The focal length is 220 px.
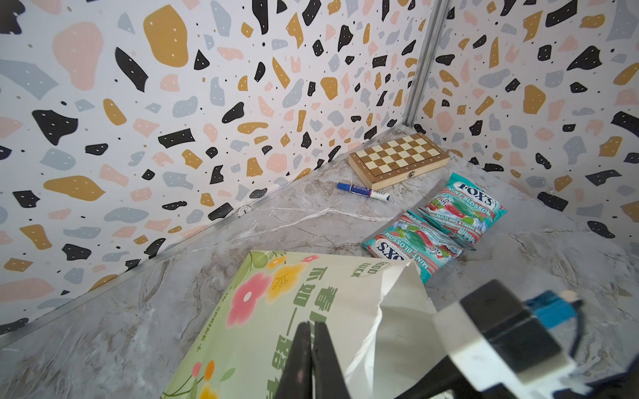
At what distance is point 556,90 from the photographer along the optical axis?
48.5cm

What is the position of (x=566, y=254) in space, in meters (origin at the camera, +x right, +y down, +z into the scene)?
(0.507, 0.086, 0.450)

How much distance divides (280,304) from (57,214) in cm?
40.5

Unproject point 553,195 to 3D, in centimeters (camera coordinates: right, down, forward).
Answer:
(60.4, -3.3, 56.6)

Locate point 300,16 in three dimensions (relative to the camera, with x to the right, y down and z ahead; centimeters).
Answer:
(-2.7, -31.9, 39.5)

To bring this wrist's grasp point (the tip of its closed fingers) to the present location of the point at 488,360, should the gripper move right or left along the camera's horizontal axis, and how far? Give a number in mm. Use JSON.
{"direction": "right", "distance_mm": 87}

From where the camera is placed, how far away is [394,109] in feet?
2.37

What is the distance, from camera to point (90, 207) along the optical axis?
1.208ft

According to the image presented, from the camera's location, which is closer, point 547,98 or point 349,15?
point 349,15

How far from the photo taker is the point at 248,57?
384 millimetres

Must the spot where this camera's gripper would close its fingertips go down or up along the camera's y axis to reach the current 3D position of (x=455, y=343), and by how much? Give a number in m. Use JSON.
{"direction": "down", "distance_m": 0.018}

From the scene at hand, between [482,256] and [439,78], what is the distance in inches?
19.19

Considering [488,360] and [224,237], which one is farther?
[224,237]

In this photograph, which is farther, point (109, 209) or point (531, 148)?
point (531, 148)

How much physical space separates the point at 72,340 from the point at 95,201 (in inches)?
8.98

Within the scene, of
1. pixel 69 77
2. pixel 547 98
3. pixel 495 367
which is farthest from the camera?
pixel 547 98

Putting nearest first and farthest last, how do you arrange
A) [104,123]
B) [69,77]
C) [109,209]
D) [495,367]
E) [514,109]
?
[495,367], [69,77], [104,123], [109,209], [514,109]

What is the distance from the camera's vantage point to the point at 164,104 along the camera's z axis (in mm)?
351

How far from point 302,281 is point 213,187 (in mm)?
374

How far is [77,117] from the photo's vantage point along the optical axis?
0.30 metres

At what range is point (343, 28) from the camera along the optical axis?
0.46 meters

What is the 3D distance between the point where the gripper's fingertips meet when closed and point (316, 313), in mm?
67

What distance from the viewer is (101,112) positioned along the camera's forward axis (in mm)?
311

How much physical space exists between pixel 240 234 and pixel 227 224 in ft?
0.20

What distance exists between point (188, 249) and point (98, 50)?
0.34 metres

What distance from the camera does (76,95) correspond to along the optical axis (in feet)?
0.94

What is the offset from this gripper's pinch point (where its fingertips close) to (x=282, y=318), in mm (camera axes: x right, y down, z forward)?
(-27, 34, 88)
